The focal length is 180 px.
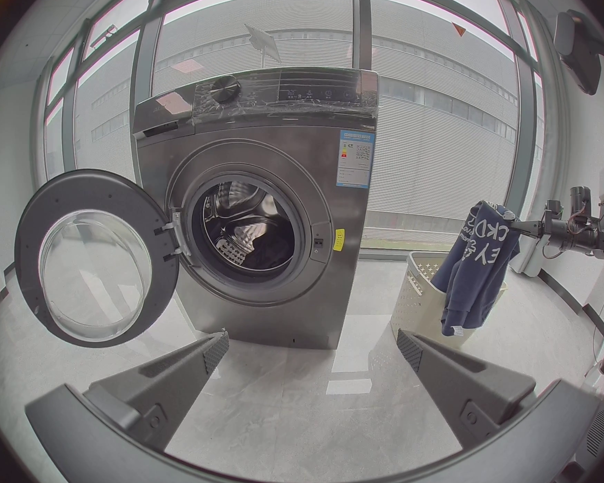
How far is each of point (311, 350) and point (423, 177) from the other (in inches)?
48.10

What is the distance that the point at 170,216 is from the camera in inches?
16.90

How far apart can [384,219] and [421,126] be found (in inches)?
26.82

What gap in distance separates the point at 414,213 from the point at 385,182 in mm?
321

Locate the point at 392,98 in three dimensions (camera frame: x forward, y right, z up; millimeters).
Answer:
(833, 542, 871)

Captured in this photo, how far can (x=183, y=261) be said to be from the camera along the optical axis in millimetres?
491

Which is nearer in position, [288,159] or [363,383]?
[288,159]

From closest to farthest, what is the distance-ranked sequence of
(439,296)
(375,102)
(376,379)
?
(375,102) < (439,296) < (376,379)

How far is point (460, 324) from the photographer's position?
311mm

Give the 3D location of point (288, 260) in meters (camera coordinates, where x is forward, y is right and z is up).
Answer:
(0.533, -0.041, -0.055)

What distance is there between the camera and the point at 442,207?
1.097 meters

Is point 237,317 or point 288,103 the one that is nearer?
point 288,103

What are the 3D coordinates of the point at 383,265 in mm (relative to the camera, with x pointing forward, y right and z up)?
(1162, 558, -166)

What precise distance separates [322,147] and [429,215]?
1211 mm

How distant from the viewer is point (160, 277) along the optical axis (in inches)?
16.10

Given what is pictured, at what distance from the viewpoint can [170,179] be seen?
1.238ft

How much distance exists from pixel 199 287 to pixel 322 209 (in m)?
0.451

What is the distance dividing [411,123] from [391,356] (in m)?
1.277

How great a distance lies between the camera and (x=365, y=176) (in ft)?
1.099

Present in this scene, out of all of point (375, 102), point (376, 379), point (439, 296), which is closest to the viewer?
point (375, 102)

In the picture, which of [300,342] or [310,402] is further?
[300,342]

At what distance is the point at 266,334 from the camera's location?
59.3cm

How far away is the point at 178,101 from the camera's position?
28.6 centimetres
